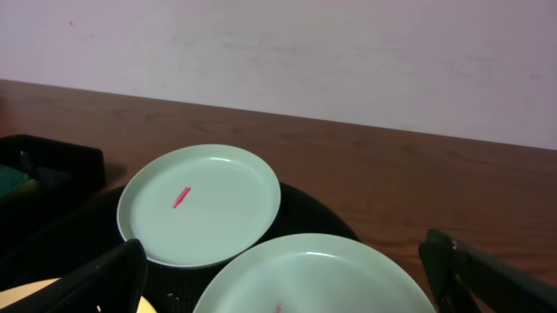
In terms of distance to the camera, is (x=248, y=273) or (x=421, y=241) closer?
(x=248, y=273)

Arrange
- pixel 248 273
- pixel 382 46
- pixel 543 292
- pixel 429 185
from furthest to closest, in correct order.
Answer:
1. pixel 382 46
2. pixel 429 185
3. pixel 248 273
4. pixel 543 292

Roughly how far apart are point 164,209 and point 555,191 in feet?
1.818

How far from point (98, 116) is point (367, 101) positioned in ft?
1.865

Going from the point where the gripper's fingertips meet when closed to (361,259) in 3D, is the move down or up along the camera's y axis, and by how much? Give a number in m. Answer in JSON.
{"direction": "down", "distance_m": 0.061}

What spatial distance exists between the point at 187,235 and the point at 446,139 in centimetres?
51.2

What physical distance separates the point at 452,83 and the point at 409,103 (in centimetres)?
8.0

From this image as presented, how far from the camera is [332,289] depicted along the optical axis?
252 mm

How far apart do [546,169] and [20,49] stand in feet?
3.925

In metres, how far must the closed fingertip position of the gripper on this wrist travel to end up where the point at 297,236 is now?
0.192

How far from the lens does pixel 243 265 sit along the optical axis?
0.860 feet

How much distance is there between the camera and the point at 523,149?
1.735 ft

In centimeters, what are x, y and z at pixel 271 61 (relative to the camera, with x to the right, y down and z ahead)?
(-1.0, -19.5, 58.5)

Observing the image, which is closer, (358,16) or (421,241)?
(421,241)

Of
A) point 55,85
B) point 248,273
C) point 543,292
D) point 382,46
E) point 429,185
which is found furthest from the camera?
point 55,85

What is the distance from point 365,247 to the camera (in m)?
0.260

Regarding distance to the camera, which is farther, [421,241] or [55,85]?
[55,85]

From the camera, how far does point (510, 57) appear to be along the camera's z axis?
480mm

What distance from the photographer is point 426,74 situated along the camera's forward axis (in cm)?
52.6

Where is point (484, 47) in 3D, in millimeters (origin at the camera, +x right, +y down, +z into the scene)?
(360, -187, 482)

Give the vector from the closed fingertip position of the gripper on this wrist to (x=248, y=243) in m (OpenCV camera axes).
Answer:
(-0.028, 0.057, 0.197)

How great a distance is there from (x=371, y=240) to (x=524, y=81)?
0.433m

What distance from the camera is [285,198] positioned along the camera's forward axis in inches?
13.96

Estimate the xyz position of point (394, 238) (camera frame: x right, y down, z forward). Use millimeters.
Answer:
(138, 97, 327)

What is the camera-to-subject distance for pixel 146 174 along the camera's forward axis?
1.174 ft

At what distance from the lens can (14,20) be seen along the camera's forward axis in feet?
2.285

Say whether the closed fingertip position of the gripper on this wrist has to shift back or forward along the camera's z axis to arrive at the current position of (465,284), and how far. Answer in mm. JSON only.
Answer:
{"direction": "back", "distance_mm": 20}
